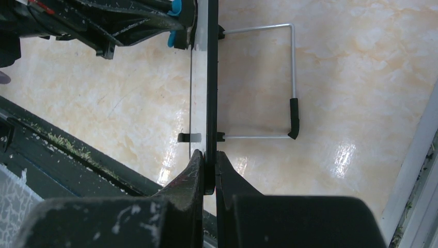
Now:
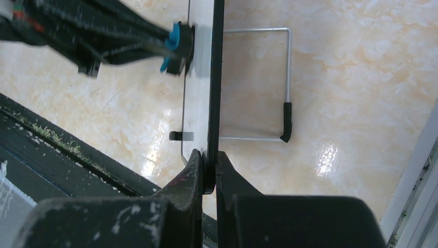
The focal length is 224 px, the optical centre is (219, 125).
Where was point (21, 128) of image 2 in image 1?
[38, 138]
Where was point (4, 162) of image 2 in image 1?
[24, 170]
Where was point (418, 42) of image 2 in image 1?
[411, 27]
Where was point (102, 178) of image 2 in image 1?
[110, 181]
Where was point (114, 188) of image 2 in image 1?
[122, 190]
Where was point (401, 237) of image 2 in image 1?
[407, 230]
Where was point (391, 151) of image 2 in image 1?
[390, 141]
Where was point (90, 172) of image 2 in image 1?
[100, 176]
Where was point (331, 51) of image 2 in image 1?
[322, 43]
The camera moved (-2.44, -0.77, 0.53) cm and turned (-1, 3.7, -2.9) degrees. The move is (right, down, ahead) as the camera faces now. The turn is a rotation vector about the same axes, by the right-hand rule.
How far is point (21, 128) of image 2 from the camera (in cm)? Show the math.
Match in image 1: (38, 138)
Lens distortion: small
With the camera's turn undone = (38, 138) rotated by (1, -3.7, 2.9) degrees = (12, 125)
Shift in x = 12 - 21 = -9 px, too small to triangulate
Depth ~ 47.7 cm
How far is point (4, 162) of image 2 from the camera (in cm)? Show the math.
Match in image 1: (24, 170)
Lens distortion: small
With the camera's turn undone = (24, 170) rotated by (1, -3.7, 2.9) degrees = (-4, 158)
Shift in x = -4 - 4 = -8 px, too small to triangulate
Depth ~ 48.0 cm
